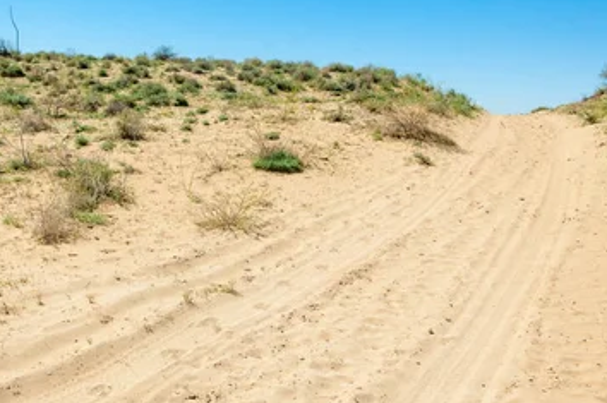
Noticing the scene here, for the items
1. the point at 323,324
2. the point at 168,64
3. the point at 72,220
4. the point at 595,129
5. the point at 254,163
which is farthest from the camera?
the point at 168,64

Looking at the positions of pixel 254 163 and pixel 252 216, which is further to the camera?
pixel 254 163

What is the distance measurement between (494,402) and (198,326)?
2.98 metres

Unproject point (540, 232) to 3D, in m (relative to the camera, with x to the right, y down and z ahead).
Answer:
(3.93, 0.49, 10.89)

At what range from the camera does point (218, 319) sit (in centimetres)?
686

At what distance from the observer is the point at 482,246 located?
1001cm

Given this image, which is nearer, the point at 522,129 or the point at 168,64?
the point at 522,129

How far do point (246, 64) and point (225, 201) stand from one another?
2419cm

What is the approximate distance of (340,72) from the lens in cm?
3289

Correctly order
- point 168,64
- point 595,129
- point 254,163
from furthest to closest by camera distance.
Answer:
point 168,64 → point 595,129 → point 254,163

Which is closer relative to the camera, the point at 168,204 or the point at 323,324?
the point at 323,324

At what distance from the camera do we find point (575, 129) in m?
24.1

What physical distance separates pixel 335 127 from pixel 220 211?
29.2 ft

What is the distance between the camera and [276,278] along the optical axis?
8.14 m

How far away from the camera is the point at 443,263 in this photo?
30.1ft

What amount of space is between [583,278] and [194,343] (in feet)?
17.9

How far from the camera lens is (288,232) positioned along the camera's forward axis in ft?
32.7

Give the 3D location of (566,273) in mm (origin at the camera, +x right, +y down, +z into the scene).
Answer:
(3555, 959, 8976)

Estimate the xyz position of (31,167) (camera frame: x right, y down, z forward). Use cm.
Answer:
(-569, -70, 1210)

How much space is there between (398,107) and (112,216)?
42.1 feet

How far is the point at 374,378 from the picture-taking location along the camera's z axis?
5.96 m

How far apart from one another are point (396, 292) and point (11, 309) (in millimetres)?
4650

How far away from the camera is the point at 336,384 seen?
580 cm
